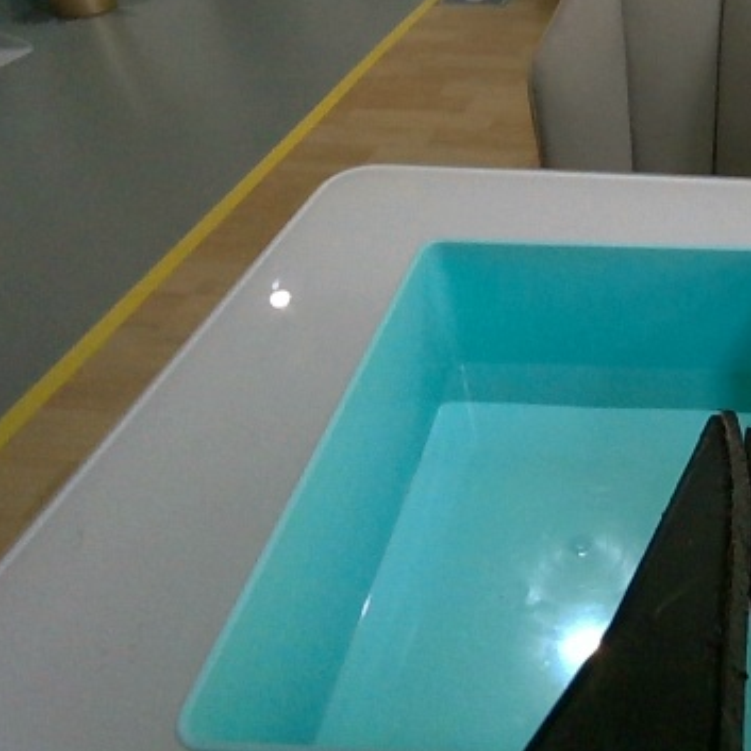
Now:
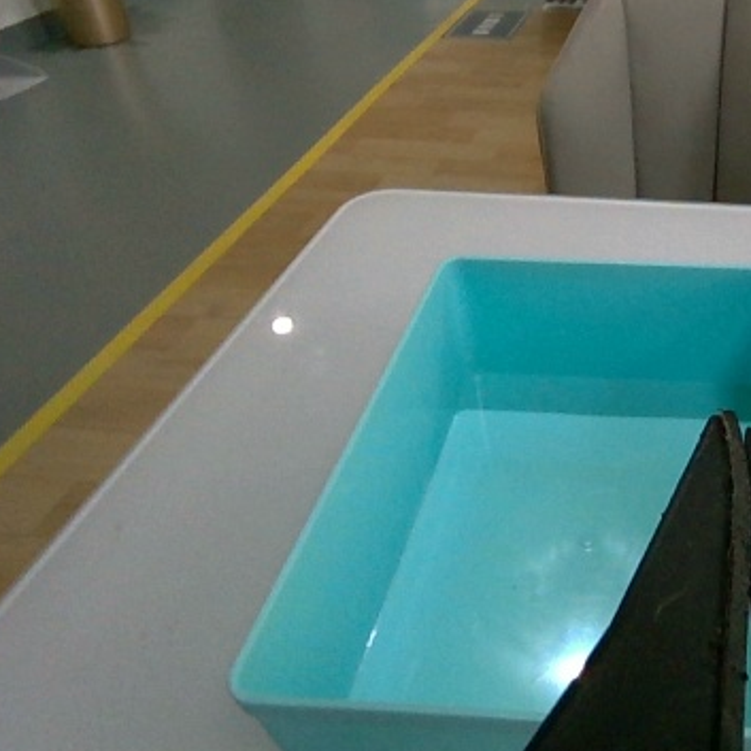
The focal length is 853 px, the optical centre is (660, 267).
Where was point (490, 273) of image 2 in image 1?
[475, 256]
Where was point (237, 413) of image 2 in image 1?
[209, 407]
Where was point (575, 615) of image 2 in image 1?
[567, 627]
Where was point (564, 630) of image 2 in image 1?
[556, 644]
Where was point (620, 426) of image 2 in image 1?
[614, 418]
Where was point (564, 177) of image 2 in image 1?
[558, 150]
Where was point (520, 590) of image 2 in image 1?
[507, 599]
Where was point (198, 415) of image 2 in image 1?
[169, 410]
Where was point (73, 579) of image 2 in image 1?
[30, 591]
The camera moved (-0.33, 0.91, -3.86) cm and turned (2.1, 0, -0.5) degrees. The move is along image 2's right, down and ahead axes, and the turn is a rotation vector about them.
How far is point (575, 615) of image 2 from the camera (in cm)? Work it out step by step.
Same point in image 1: (567, 627)
Lens distortion: small
With the camera's turn undone = (567, 627) rotated by (-2.1, 0, 0.5) degrees = (562, 664)
Disparity in y = 664 − 615 = 49 px
Pixels from centre = 664 − 267 = 397 px
Depth = (focal length × move down − pixels from centre × move ahead) / disparity = (853 × 0.91 − 397 × (-3.86)) / 49 = (776.23 − (-1532.42)) / 49 = 2308.65 / 49 = 47.1 cm
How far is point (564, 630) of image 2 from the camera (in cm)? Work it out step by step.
Same point in image 1: (556, 644)
Lens distortion: small
With the camera's turn undone = (556, 644) rotated by (-2.1, 0, 0.5) degrees = (551, 681)
Disparity in y = 681 − 630 = 51 px
Pixels from centre = 681 − 267 = 414 px
Depth = (focal length × move down − pixels from centre × move ahead) / disparity = (853 × 0.91 − 414 × (-3.86)) / 51 = (776.23 − (-1598.04)) / 51 = 2374.27 / 51 = 46.6 cm
